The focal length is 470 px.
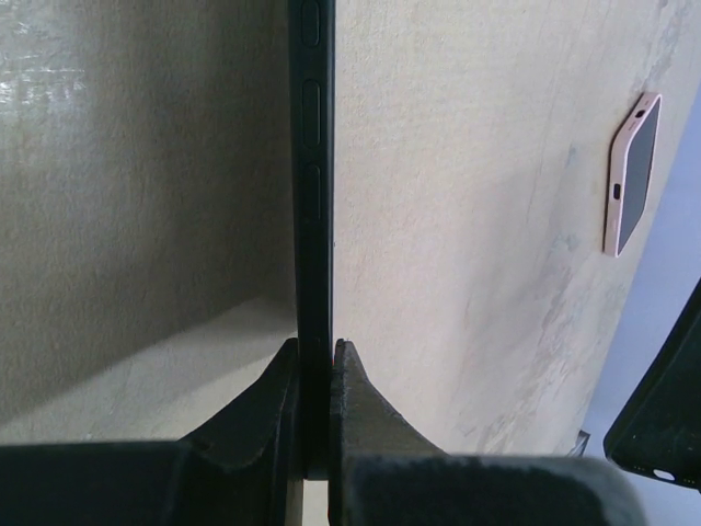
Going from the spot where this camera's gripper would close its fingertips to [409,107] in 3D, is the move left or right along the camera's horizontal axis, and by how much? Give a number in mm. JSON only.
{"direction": "right", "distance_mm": 33}

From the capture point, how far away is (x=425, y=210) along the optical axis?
22.0 cm

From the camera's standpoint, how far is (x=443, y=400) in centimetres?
31.2

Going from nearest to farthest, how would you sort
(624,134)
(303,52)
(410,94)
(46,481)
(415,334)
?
1. (46,481)
2. (303,52)
3. (410,94)
4. (415,334)
5. (624,134)

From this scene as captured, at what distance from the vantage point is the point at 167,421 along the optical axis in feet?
0.504

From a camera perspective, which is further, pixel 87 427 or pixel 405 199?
pixel 405 199

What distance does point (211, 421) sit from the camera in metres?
0.082

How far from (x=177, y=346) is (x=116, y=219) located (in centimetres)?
4.6

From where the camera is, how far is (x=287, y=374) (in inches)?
4.20

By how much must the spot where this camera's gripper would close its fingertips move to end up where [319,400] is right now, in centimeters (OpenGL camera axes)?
(0.2, -0.8, 3.2)

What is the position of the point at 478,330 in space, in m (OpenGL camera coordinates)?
(0.085, -0.045, -0.312)

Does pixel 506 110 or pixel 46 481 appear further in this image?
pixel 506 110

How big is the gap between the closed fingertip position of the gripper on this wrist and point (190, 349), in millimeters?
42

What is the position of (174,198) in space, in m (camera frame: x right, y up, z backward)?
(-0.049, 0.018, -0.129)

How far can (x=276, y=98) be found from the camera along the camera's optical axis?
142mm

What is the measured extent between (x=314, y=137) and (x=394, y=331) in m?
0.163

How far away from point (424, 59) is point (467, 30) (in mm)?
29

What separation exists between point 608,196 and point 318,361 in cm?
40.0

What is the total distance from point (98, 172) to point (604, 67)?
32.5cm

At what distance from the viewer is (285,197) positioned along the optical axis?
15.7 centimetres

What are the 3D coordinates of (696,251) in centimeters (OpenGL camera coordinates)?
(44.0, 1.5, -59.8)

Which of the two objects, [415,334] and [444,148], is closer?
[444,148]

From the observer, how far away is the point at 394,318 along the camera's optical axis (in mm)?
233

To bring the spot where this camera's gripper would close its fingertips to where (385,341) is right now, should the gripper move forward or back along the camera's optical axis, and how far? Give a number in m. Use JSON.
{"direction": "forward", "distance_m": 0.086}

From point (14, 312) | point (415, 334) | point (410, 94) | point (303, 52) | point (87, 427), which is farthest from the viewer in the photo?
point (415, 334)

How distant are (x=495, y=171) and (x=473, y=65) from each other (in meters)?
0.065

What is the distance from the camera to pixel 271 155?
14.8 centimetres
